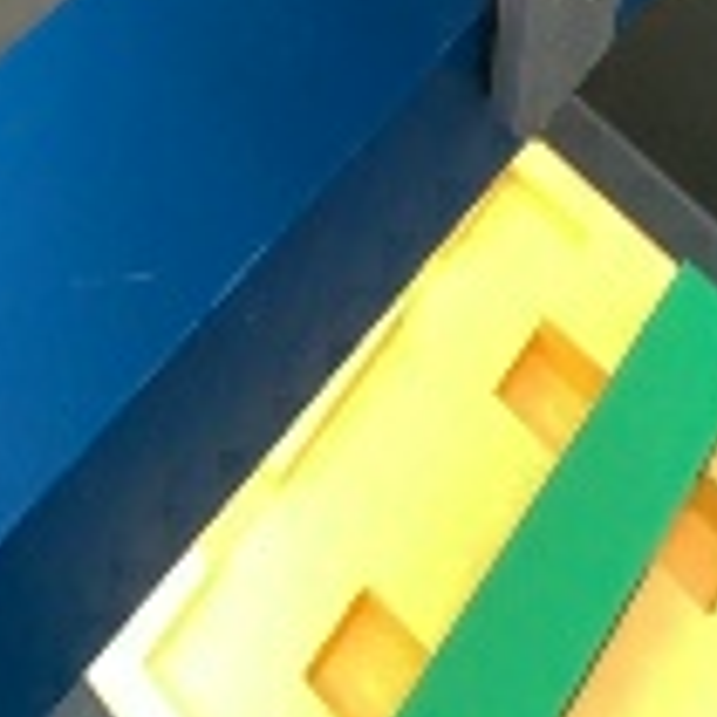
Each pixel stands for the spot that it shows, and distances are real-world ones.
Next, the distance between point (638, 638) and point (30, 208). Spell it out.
Twenty-nine centimetres.
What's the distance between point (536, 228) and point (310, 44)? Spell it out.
Thirty centimetres.
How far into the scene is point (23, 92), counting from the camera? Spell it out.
Thirteen centimetres.
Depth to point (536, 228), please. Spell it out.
Forty-three centimetres.
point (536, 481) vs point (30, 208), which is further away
Point (536, 481).
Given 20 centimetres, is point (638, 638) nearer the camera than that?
No.
